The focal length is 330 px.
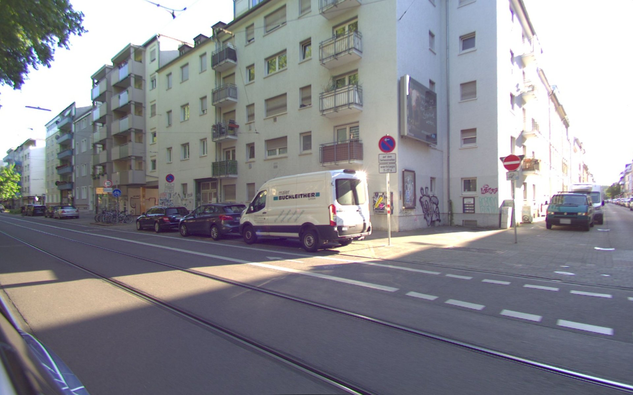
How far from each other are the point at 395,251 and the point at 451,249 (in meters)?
1.82

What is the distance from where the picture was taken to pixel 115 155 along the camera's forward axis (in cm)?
3651

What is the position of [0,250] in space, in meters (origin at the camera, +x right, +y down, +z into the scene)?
(-10.44, 1.78, 11.04)

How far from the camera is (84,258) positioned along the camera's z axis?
30.3 feet

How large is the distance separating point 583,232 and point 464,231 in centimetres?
524

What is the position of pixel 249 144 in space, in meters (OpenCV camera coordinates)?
(-4.39, -3.57, 23.04)

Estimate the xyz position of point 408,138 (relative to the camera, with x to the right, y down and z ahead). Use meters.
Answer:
(4.84, -2.82, 16.40)

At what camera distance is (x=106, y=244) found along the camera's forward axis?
1292 centimetres

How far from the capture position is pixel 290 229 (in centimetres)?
1093

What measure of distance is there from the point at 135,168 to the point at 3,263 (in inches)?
1206

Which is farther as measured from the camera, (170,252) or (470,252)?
(170,252)

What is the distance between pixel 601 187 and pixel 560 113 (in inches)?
1094

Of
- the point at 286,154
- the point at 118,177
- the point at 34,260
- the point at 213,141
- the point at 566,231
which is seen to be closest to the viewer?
the point at 34,260

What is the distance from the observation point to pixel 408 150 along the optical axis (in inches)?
646

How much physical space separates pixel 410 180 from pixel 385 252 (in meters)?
6.65

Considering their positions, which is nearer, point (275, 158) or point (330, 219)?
point (330, 219)

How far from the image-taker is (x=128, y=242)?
13.6 m

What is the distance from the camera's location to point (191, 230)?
15.6 m

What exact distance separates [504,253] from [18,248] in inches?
633

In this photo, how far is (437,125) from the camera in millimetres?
20155

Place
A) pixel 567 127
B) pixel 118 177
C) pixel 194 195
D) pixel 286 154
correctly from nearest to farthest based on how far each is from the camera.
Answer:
pixel 286 154 < pixel 194 195 < pixel 118 177 < pixel 567 127

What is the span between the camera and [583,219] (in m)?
16.0

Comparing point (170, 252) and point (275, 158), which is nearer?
point (170, 252)
